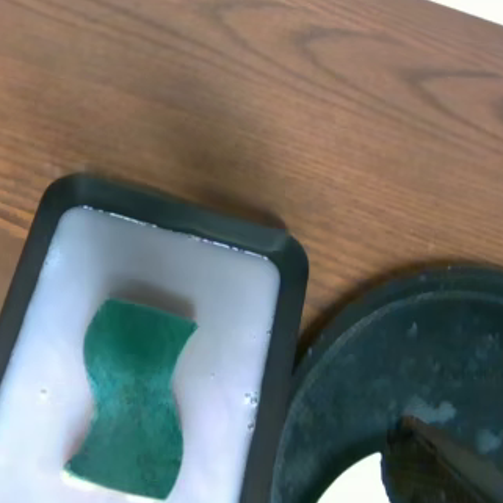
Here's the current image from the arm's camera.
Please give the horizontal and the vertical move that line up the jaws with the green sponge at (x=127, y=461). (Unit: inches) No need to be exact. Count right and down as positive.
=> -1, 7
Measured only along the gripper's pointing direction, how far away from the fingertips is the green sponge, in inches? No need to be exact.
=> 6
